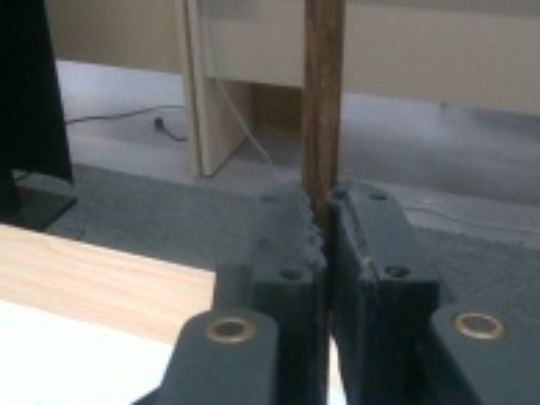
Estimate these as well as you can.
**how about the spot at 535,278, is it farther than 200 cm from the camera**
no

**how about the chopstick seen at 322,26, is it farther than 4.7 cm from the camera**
yes

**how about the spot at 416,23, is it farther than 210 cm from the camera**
no

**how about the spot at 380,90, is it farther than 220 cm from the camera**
no

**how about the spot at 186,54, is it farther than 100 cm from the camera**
yes

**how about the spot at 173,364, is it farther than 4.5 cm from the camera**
yes

